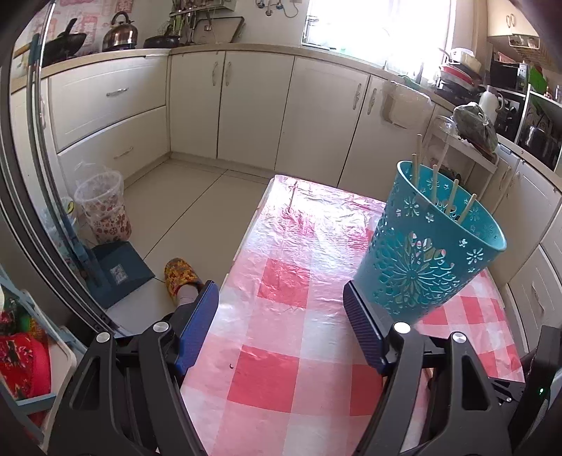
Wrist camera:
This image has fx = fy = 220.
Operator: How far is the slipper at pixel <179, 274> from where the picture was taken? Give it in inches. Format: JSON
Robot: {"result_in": 24.5}
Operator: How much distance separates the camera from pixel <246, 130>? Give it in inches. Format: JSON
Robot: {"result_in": 43.6}
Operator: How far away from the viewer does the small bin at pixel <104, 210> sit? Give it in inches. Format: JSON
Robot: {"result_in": 23.3}
